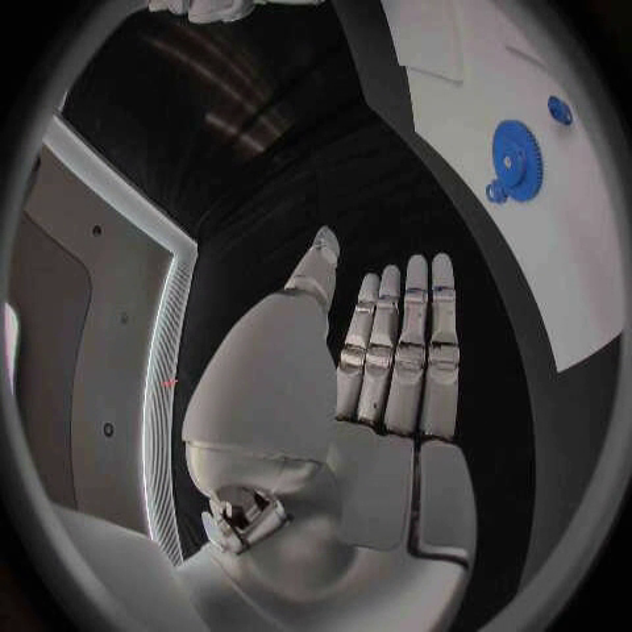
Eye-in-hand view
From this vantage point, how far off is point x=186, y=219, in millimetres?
1442 millimetres.
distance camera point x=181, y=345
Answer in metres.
1.397 metres.
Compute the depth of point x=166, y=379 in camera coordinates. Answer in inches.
48.8 inches.
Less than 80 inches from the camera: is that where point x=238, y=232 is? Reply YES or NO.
YES.
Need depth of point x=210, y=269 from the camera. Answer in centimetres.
141.0 centimetres.
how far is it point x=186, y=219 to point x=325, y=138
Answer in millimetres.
1481 millimetres.
